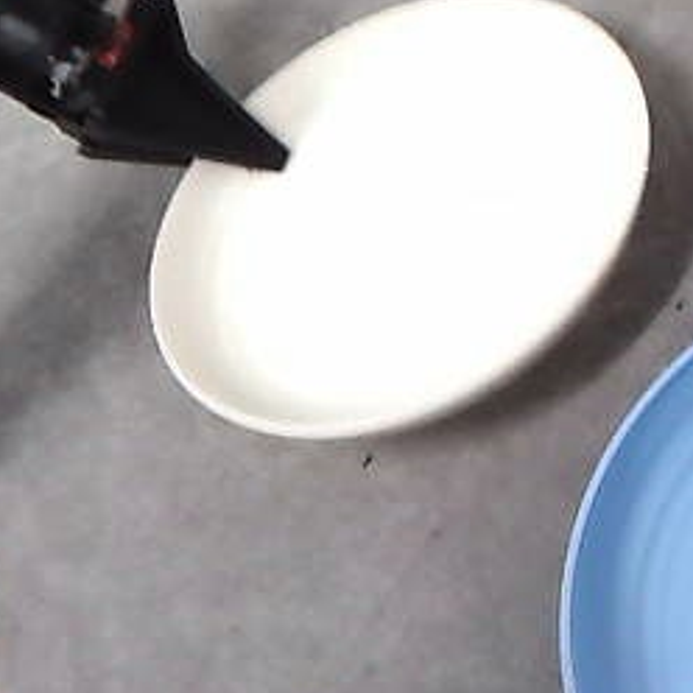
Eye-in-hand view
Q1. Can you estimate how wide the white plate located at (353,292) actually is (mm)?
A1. Somewhere near 189 millimetres.

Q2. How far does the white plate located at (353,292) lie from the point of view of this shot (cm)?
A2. I'd estimate 47.1 centimetres.

